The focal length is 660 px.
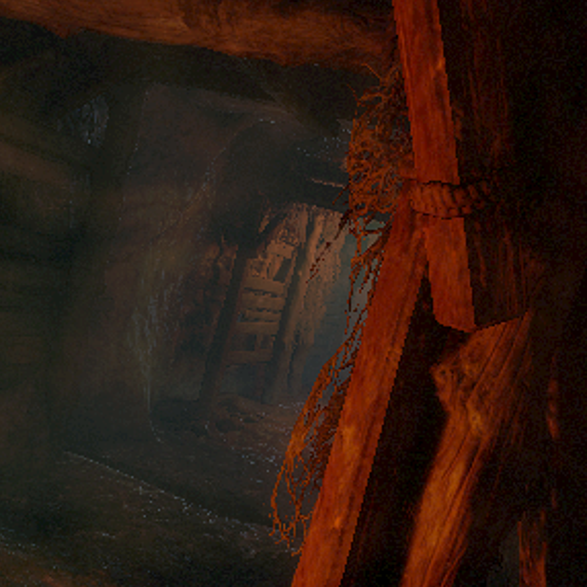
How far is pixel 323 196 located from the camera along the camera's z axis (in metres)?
9.68

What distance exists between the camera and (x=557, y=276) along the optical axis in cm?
155

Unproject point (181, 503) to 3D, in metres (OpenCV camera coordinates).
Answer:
(-1.12, 2.19, 6.91)

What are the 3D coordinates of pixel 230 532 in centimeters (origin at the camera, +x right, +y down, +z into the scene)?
(-58, 237, 651)

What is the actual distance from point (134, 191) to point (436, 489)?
734 cm

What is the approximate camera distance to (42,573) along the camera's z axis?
16.0 ft

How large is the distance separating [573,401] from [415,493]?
2.35 feet

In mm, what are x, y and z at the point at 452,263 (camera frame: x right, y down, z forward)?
(368, -66, 1465)

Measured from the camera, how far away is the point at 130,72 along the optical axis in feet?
20.8

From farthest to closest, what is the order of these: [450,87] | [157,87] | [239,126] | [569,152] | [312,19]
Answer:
1. [239,126]
2. [157,87]
3. [312,19]
4. [569,152]
5. [450,87]

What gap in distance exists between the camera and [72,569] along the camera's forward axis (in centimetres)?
506

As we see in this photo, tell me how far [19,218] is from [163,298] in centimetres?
323

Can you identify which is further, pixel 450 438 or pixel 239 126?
pixel 239 126

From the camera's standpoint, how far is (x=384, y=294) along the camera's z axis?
1.68m

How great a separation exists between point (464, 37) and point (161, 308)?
860 centimetres

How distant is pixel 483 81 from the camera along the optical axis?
1401mm

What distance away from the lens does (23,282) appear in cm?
667

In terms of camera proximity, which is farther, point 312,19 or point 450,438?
point 312,19

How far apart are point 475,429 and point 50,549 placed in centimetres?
473

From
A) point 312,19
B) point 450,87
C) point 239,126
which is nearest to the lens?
point 450,87

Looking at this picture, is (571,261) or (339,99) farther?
(339,99)

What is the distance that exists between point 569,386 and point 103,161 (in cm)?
604

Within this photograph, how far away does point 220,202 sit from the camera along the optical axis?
10296mm
